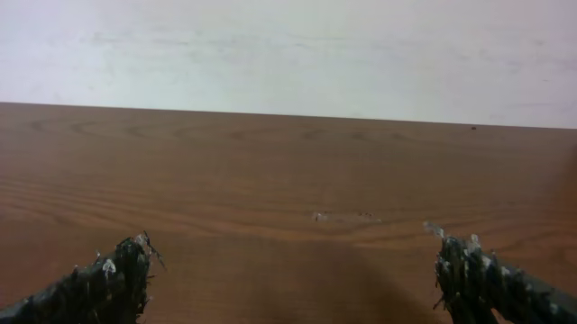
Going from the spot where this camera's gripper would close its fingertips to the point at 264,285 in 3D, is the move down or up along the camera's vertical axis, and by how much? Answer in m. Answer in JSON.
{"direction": "down", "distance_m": 0.083}

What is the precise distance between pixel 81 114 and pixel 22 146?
0.445 ft

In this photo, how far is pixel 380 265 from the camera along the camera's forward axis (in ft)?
0.966

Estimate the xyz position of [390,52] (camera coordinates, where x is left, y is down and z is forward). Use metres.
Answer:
(-0.192, -0.198, 0.533)

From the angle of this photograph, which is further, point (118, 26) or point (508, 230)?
point (118, 26)

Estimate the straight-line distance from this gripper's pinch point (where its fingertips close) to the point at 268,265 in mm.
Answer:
211

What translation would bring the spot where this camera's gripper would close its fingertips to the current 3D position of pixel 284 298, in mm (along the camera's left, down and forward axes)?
(1, 89, 168)

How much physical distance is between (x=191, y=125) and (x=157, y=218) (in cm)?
25.8

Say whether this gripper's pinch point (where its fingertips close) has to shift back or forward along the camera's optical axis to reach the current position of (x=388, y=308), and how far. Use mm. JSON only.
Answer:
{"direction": "forward", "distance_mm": 161}

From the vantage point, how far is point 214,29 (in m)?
0.538

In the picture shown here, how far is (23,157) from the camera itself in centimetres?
45.7

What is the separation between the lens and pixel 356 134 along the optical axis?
1.788 feet

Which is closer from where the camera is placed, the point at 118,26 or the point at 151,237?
the point at 151,237

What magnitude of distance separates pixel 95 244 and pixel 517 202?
0.517 m

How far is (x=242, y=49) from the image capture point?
1.809 feet

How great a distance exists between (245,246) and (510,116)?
1.905ft

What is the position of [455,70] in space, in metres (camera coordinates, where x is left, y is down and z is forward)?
(-0.316, -0.168, 0.539)

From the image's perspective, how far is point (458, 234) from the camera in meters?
0.333

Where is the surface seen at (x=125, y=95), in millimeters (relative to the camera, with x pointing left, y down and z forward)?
(341, -139, 621)

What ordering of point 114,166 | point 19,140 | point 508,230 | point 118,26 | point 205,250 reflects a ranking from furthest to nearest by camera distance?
1. point 118,26
2. point 19,140
3. point 114,166
4. point 508,230
5. point 205,250

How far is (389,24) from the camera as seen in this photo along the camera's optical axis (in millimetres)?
510

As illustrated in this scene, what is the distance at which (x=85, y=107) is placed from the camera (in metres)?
0.635

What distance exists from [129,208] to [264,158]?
7.91 inches

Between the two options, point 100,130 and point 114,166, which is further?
point 100,130

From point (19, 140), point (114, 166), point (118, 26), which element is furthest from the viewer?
point (118, 26)

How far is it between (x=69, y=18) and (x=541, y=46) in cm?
86.5

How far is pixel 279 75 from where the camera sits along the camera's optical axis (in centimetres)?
57.1
